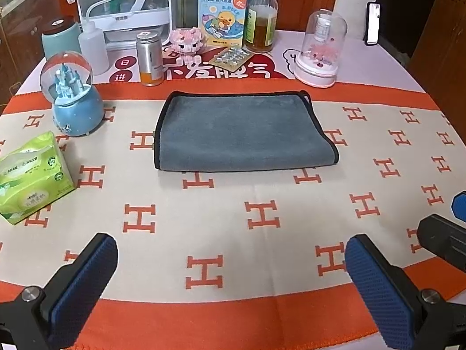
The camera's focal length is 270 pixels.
If I want a cropped picture showing the metal can near (149,55) without the phone near (374,7), should I cut from the left or right side?
Right
With a single light equally far from each, which of the grey towel near (268,131) or the blue snow globe near (66,75) would shade a tinier patch of the surface behind it?
The blue snow globe
Lit by the same flash from equal distance, which of the grey towel near (268,131) or the blue snow globe near (66,75) would block more of the light?
The grey towel
Because of the blue snow globe near (66,75), which side of the frame is the risky lane, left or right?
Left
If the photo were rotated a quarter turn counterclockwise, would the blue snow globe near (66,75) end up nearer the top or bottom?
Bottom
Is it wrong to say the phone near (374,7) isn't to the right of the metal can near (149,55)?
Yes
